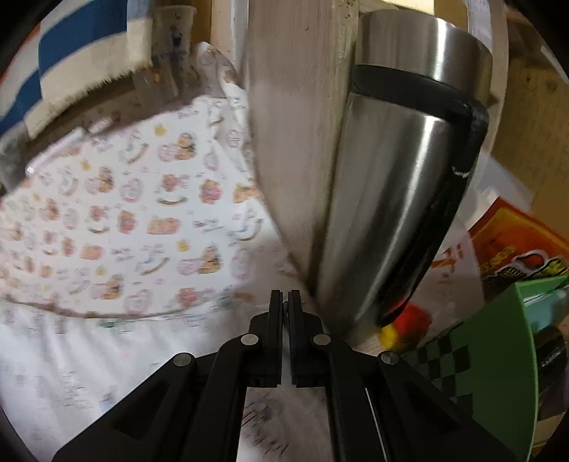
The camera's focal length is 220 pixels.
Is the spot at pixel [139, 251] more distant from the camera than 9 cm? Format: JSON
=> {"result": true}
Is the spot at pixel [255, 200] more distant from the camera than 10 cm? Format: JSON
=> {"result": true}
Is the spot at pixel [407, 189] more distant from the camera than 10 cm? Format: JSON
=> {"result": false}
